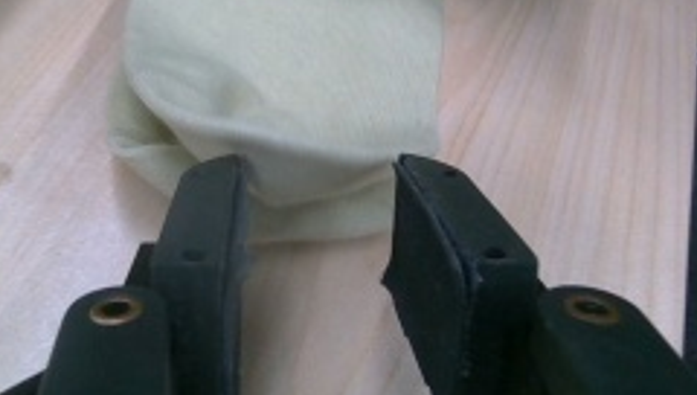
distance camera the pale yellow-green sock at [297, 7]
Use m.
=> 0.140 m.
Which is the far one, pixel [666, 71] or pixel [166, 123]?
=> Pixel [666, 71].
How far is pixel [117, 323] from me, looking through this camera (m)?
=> 0.062 m.
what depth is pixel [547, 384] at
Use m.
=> 0.067 m.
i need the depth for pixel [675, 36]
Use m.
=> 0.202 m.
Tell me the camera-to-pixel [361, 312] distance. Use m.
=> 0.134 m.
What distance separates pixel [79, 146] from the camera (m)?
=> 0.133 m.
